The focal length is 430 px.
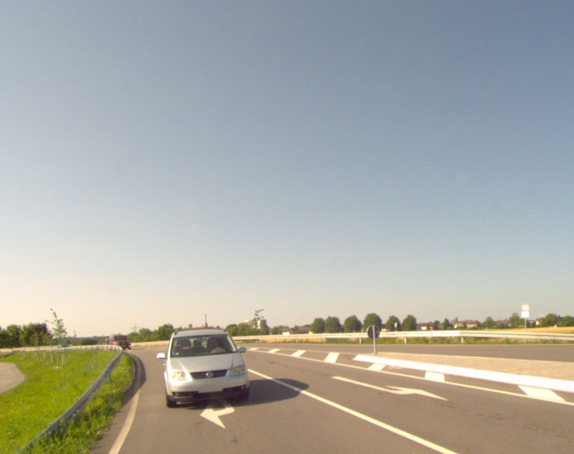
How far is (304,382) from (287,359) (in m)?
8.26

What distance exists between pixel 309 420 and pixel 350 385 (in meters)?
4.14

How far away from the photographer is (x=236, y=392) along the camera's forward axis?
27.2 feet

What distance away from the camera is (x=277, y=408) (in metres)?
8.22

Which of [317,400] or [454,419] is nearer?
[454,419]

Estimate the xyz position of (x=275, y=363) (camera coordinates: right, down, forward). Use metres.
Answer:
(-0.51, 5.94, 18.05)

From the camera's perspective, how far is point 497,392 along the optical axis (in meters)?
8.34

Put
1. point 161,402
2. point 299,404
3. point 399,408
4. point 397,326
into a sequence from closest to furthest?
point 399,408
point 299,404
point 161,402
point 397,326

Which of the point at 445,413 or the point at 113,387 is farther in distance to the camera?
the point at 113,387

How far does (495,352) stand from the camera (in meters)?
16.5

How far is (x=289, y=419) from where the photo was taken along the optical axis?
7237 millimetres

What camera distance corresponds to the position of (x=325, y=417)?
7.18 metres

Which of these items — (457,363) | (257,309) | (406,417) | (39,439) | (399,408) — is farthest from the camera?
(257,309)

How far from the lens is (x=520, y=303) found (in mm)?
32065

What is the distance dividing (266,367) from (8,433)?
34.3 feet

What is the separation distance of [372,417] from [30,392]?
820 inches

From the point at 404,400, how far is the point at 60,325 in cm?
4452

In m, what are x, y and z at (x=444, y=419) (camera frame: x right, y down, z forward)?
(2.65, 3.13, 6.38)

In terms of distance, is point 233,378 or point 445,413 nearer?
point 445,413

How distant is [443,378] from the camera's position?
1069 centimetres

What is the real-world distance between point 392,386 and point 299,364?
24.2 ft

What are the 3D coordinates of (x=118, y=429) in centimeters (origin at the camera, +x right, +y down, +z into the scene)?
(-308, 365, 741)

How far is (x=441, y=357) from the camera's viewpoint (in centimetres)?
1616
